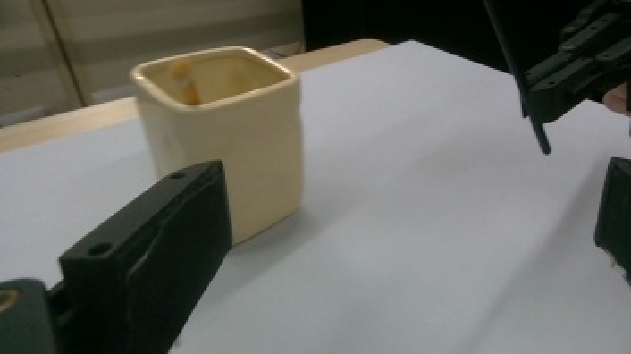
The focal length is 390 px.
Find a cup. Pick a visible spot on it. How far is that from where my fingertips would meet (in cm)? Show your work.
Where the fingertips would meet: pixel (409, 170), depth: about 11.2 cm
Cup: pixel (211, 92), depth: about 27.9 cm
Forward = object depth - fingertip depth = 27.9 - 11.2 = 16.7 cm
Right of the fingertips: about -12.7 cm
Down from the fingertips: about -4.7 cm
Straight-line distance = sqrt(forward^2 + right^2 + down^2) = sqrt(16.7^2 + (-12.7)^2 + (-4.7)^2) = 21.5 cm
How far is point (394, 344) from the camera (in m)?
0.215
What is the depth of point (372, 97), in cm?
47.8
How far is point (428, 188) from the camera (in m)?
0.334
